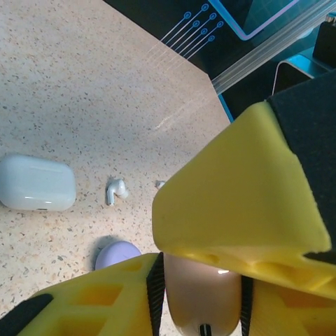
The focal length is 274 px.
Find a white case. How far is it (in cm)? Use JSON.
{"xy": [36, 183], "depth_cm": 21.0}
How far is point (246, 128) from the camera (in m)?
0.059
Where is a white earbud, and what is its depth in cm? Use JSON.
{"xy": [116, 190], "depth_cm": 29.3}
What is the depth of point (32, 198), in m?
0.205
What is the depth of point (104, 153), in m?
0.317
